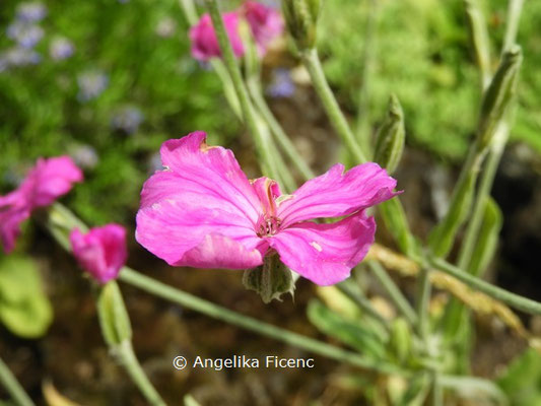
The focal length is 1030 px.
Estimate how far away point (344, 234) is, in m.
0.13
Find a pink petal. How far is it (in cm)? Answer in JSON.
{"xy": [200, 207], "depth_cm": 12.7}
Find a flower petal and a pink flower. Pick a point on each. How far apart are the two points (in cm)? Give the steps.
Flower petal: at (338, 193), depth ~ 13.0 cm
Pink flower: at (256, 213), depth ~ 13.3 cm
Gap in the image plane ~ 1.1 cm
Depth gap = 13.3 - 13.0 = 0.3 cm
Total distance = sqrt(gap in the image plane**2 + depth gap**2) = sqrt(1.1**2 + 0.3**2) = 1.1 cm
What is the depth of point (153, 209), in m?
0.12
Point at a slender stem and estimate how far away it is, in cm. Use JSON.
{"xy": [253, 323], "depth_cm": 18.3}
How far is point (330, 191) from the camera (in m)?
0.13
